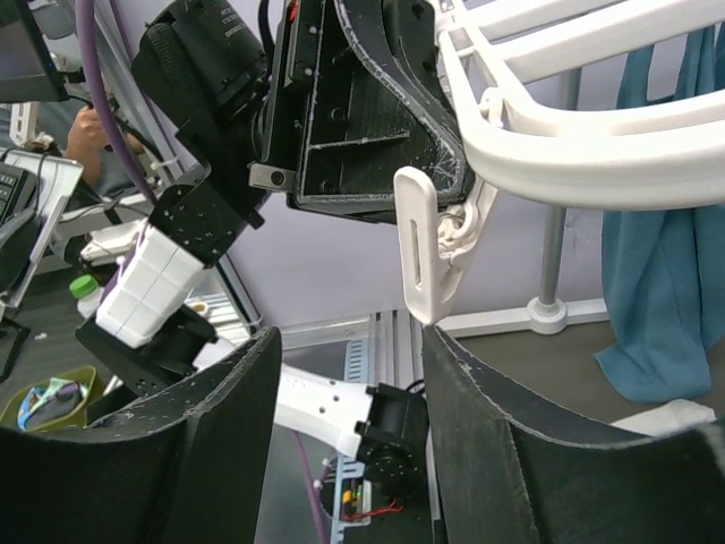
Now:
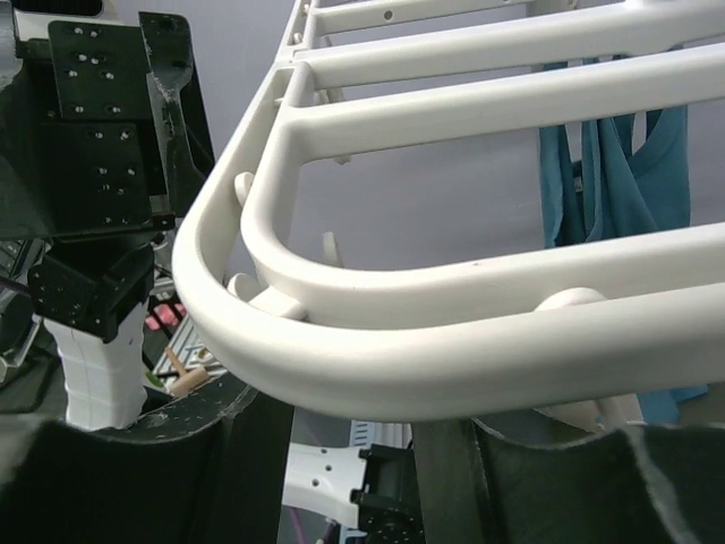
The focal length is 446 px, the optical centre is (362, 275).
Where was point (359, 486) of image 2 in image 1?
[364, 419]
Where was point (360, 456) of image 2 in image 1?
[367, 392]
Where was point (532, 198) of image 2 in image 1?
hidden
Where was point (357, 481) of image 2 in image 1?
[362, 414]
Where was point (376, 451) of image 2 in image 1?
[383, 389]
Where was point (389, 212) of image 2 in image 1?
hidden
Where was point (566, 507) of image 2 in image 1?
on the gripper
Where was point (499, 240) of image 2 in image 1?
hidden
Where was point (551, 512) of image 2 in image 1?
on the gripper
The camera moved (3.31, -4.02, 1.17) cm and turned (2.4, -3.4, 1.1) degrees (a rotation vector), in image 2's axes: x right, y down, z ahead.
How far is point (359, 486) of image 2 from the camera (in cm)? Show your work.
In image 1: (364, 419)
Lens distortion: small
With the camera's turn undone = (364, 419) rotated by (-2.4, 3.4, -1.1) degrees = (394, 440)
Shift in y = 440 - 486 = -46 px
Pixels from centre = 440 - 275 = 165 px
Depth = (focal length · move down - pixels from centre · move ahead) / shift = (446 · (-4.02) - 165 · 1.17) / (-46) = (-1792.92 - 193.05) / (-46) = -1985.97 / (-46) = 43.2 cm
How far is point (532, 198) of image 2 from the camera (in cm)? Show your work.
In image 1: hidden, so can't triangulate
Depth ≈ 58.8 cm
